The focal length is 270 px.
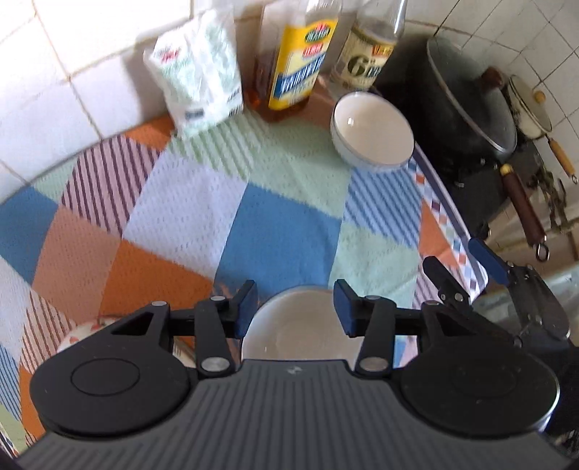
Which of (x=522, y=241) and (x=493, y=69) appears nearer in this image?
(x=493, y=69)

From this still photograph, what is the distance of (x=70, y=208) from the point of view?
267 millimetres

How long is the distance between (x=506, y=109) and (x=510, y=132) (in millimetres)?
58

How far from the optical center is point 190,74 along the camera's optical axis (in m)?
0.244

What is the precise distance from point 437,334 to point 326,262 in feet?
0.823

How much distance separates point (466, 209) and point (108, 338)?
1.921ft

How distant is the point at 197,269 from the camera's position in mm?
287

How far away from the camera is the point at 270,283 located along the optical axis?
11.79 inches

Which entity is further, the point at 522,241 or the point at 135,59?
the point at 522,241

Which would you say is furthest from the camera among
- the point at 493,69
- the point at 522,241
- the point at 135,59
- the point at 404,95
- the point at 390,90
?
the point at 522,241

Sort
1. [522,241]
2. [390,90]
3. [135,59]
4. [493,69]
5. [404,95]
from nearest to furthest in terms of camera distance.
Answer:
[135,59] → [493,69] → [404,95] → [390,90] → [522,241]

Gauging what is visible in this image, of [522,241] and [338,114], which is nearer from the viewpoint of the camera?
[338,114]

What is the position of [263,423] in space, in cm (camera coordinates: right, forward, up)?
(-0.6, 4.2, -3.9)

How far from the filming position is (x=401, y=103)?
46.2 centimetres

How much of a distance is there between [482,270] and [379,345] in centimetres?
43.0

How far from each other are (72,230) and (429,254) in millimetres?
491

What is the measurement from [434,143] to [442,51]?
0.591 feet

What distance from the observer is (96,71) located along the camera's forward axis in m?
0.203

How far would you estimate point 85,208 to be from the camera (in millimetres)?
273

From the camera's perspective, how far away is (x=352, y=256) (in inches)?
12.96

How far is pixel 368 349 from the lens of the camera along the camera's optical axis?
66 mm

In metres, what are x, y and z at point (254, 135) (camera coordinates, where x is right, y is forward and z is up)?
(-0.051, 0.351, 0.119)

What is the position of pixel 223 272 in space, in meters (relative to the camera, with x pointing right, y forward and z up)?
(-0.077, 0.292, -0.054)
